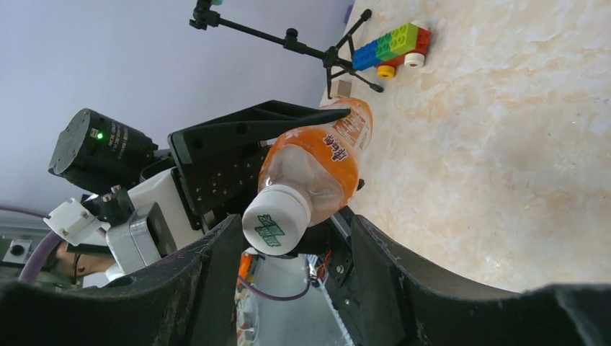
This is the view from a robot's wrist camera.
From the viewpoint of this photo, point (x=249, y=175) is 25.5 centimetres away.
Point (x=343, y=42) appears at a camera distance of 59.5 centimetres.
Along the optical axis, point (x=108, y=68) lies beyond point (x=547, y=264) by 36.2 centimetres.
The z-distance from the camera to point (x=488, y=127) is 34.2 centimetres.
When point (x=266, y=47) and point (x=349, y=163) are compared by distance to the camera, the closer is point (x=349, y=163).
